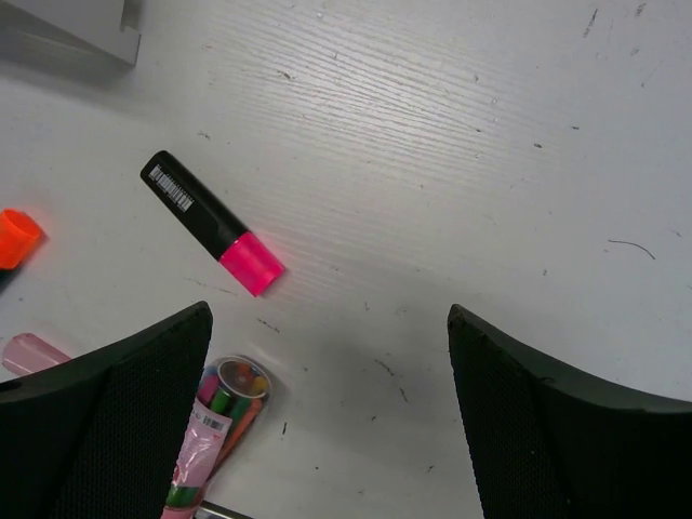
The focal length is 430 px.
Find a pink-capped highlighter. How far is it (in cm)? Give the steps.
Location: (200, 211)
Opposite edges: (149, 161), (270, 282)
Apparent span = √((270 − 149)² + (282 − 161)²) = 171 px
Real span ≈ 10.5 cm
Distance from the camera = focal length × real span / apparent span = 430 × 10.5 / 171 = 26.4 cm
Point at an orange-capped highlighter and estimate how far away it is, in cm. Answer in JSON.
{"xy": [20, 233], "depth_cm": 26.9}
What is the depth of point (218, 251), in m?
0.258
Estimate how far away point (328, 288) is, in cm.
26.7
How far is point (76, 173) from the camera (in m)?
0.274
